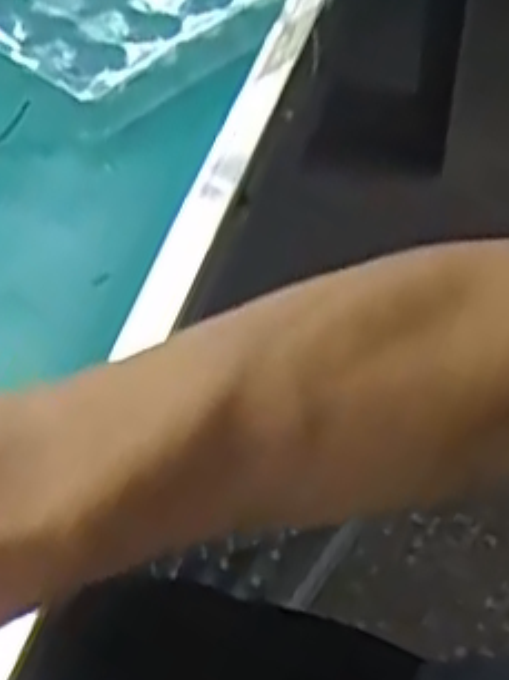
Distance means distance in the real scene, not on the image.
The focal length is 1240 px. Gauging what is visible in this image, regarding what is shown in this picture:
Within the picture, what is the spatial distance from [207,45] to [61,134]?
0.092 m

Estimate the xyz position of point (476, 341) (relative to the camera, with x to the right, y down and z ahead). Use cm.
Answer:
(6.4, 0.0, 36.0)

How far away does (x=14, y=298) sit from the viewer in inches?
18.73

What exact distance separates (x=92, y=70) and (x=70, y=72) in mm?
14

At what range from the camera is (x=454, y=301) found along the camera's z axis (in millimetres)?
355

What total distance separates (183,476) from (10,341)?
179 millimetres

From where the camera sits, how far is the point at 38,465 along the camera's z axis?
0.944 ft

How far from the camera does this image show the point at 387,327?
13.55 inches

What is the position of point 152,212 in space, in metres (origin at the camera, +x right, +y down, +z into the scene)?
(-0.042, -0.052, 0.508)

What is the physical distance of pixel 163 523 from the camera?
0.305 m

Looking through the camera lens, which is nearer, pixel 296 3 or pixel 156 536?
pixel 156 536

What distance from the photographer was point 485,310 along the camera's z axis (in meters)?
0.362

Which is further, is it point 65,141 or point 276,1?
point 276,1

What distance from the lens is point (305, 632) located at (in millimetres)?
631

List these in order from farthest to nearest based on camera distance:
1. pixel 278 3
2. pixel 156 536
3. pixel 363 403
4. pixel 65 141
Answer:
pixel 278 3, pixel 65 141, pixel 363 403, pixel 156 536

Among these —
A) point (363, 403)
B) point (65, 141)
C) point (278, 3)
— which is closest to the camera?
point (363, 403)

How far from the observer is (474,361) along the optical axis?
359 millimetres

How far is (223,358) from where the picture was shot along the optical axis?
1.008ft

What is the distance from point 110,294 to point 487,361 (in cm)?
17.3

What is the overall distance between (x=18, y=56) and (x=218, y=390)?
0.304m

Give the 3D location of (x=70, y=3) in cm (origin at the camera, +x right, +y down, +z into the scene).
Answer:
(-8.9, -16.2, 59.9)

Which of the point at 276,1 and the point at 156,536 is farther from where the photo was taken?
the point at 276,1
